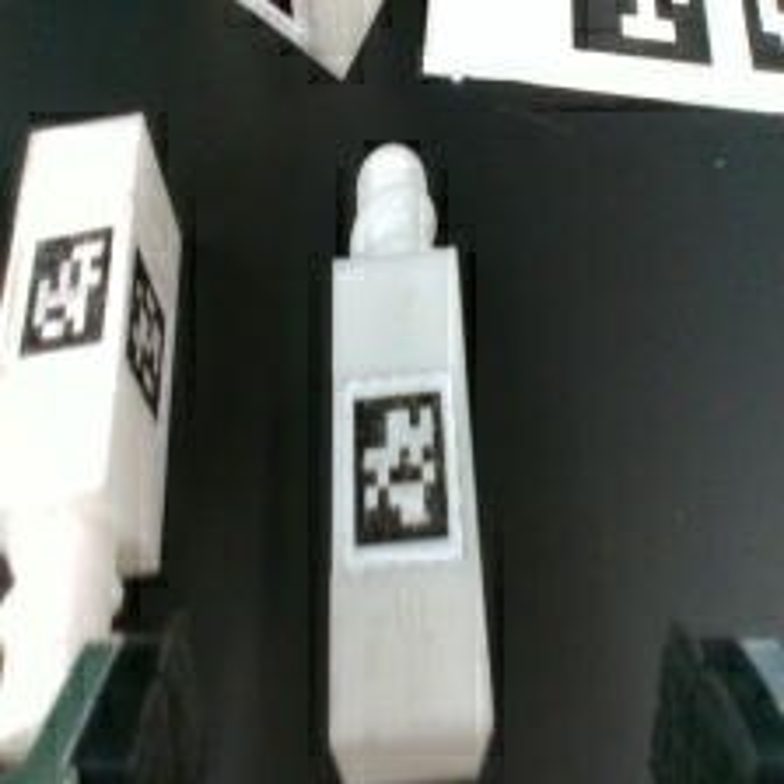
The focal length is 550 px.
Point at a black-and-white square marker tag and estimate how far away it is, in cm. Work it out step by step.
Location: (68, 278)
Opposite edges: (30, 288), (107, 296)
Span in pixels = sqrt((107 - 30)**2 + (296 - 288)**2) = 77 px
Real span ~ 2.0 cm
Distance = focal length * real span / span in pixels = 550 * 2.0 / 77 = 14.3 cm
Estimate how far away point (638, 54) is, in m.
0.193
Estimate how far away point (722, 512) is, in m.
0.143
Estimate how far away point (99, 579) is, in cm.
12.3
